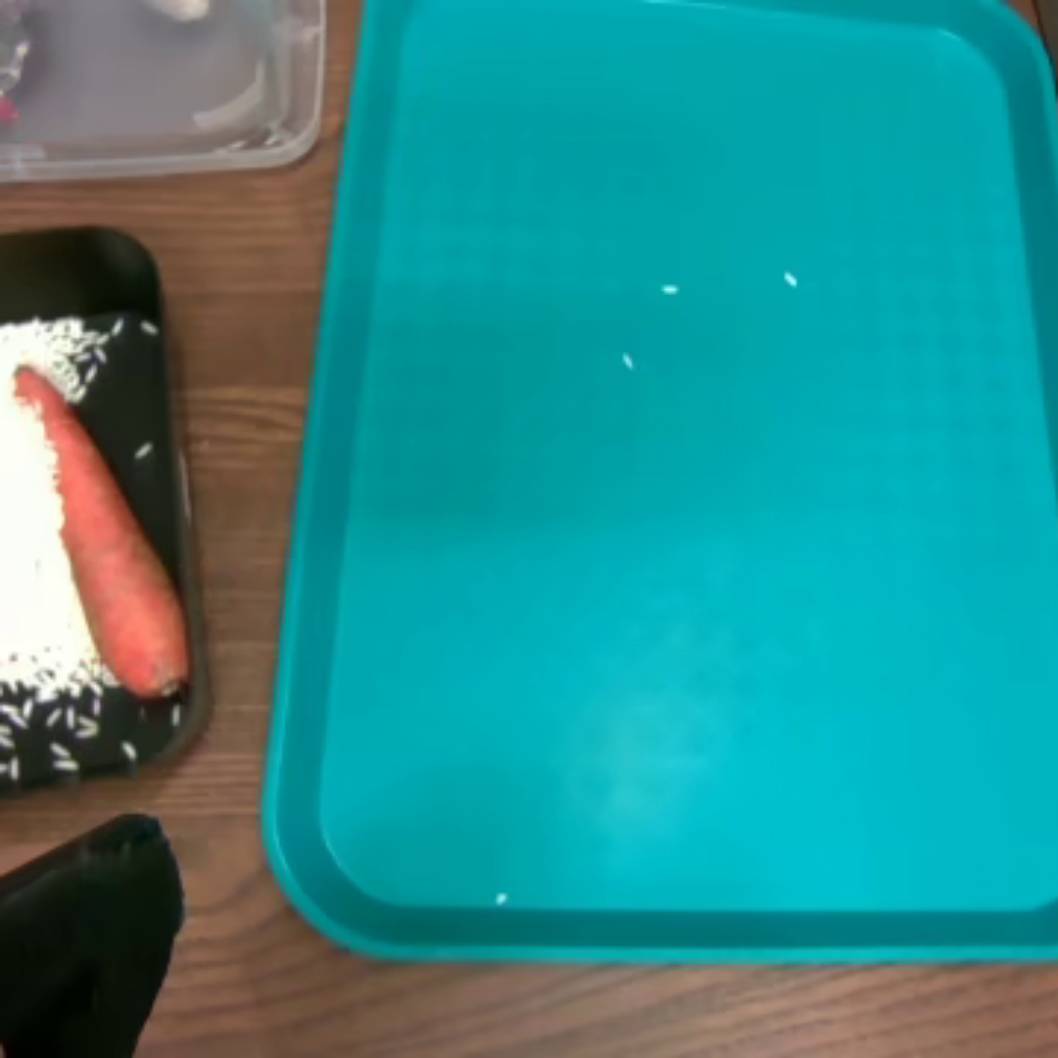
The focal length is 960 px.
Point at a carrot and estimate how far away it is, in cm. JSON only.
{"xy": [133, 603], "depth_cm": 30.0}
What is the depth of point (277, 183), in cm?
38.3
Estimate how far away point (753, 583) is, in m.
0.35
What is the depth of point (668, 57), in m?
0.42
